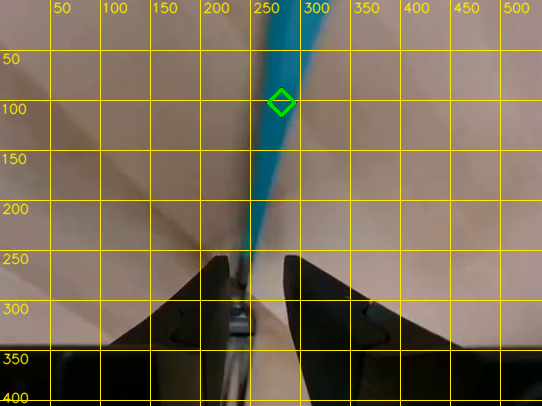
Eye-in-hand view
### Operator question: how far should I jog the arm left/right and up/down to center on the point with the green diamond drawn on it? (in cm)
Right by 0.3 centimeters and up by 4.8 centimeters.

